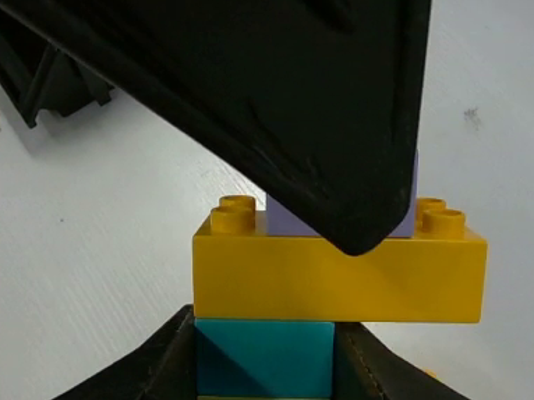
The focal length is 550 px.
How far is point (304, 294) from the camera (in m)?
0.121
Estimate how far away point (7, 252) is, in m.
0.367
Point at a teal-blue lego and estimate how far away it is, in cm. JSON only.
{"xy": [248, 358], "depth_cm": 12.5}
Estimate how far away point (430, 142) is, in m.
0.407
